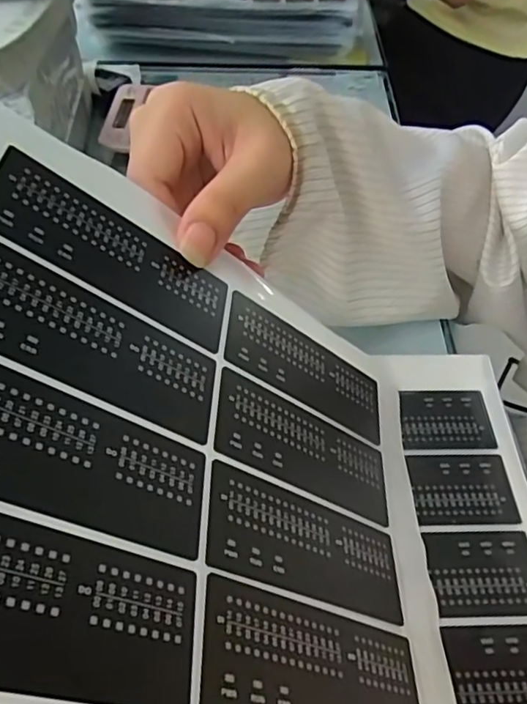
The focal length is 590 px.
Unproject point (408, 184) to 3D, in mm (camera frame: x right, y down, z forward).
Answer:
(80, -93, 319)

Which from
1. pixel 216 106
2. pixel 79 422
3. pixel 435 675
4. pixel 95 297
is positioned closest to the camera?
pixel 79 422

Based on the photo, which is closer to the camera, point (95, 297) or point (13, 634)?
point (13, 634)

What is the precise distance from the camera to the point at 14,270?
0.584 ft

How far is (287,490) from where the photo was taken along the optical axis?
0.216 metres

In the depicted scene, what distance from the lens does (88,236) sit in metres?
0.203

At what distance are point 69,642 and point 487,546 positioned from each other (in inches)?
7.39

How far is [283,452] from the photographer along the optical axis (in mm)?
224

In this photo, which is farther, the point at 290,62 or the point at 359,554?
the point at 290,62

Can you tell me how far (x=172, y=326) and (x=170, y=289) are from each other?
0.016 metres

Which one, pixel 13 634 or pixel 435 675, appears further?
pixel 435 675

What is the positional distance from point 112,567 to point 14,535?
0.027m

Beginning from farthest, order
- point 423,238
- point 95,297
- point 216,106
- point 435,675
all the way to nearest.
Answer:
point 423,238 → point 216,106 → point 435,675 → point 95,297

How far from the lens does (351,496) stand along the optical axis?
0.242m

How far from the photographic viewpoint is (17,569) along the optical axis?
0.456 ft

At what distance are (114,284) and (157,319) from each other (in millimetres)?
19

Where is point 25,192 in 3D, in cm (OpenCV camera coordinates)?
(-7.8, -5.2, 19.2)

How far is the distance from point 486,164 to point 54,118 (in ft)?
1.069

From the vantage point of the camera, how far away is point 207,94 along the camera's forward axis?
9.71 inches

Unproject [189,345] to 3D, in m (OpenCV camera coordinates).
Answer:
(-0.027, -0.003, 0.215)

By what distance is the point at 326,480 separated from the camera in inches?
9.25

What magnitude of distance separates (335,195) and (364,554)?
161mm

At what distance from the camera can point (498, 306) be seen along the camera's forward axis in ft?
1.283
